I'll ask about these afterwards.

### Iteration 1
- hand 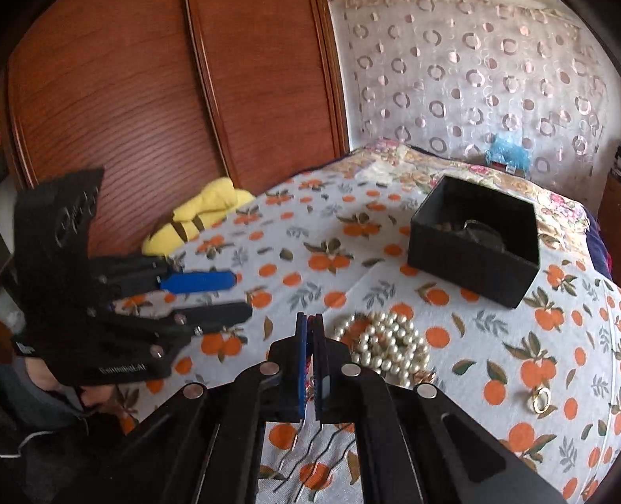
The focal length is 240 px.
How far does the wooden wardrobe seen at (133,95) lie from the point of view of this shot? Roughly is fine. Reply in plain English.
Depth: 497 mm.


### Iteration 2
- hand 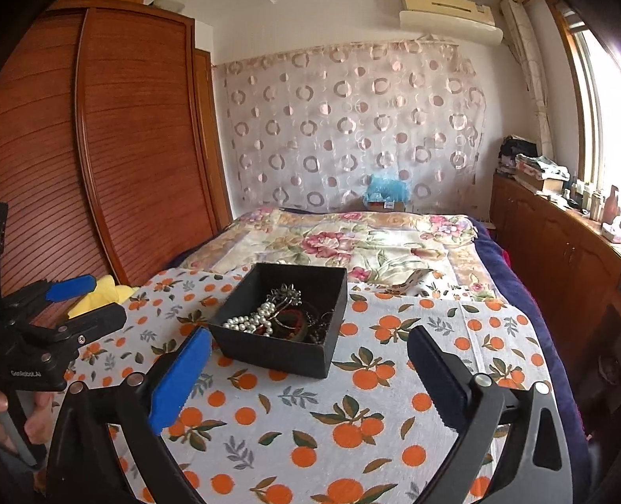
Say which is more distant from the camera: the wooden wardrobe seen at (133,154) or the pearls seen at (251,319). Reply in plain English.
The more distant is the wooden wardrobe.

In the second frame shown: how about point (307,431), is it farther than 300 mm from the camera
No

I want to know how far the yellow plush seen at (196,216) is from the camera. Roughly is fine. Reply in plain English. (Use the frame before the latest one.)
About 615 mm from the camera.

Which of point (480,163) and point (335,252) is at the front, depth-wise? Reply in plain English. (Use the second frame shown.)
The nearer one is point (335,252).

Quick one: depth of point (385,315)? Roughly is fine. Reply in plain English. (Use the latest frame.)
295 mm or so.

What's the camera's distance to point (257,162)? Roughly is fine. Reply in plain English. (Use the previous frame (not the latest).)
966 mm.

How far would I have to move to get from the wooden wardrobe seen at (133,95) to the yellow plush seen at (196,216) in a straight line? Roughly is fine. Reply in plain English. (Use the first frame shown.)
approx 501 mm

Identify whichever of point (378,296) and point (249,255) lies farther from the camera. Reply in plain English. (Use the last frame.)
That would be point (249,255).

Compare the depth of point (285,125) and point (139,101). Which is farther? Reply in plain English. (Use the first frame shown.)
Farther: point (285,125)

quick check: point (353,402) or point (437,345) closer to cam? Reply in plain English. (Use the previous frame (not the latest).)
I'd say point (353,402).

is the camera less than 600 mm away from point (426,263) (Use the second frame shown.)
No

